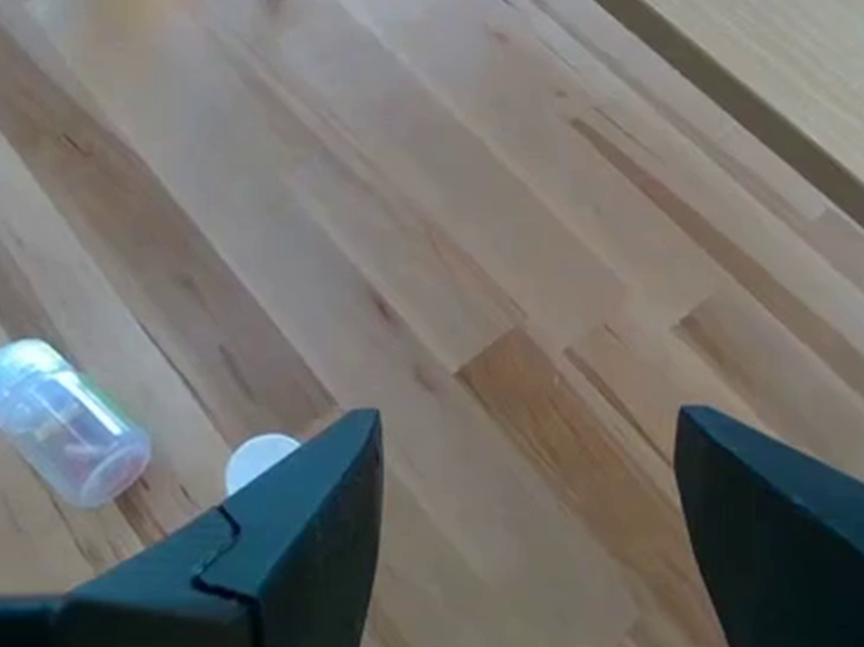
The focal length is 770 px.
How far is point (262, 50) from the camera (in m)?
0.391
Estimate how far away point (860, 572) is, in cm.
6.5
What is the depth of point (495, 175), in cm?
37.0
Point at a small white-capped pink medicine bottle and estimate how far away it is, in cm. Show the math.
Pixel: (81, 443)
Edges: (24, 458), (93, 384)
Span in the image = √((93 - 24)² + (458 - 384)²) = 101 px
Real span ≈ 3.4 cm
Depth = focal length × real span / span in the image = 770 × 3.4 / 101 = 25.9 cm
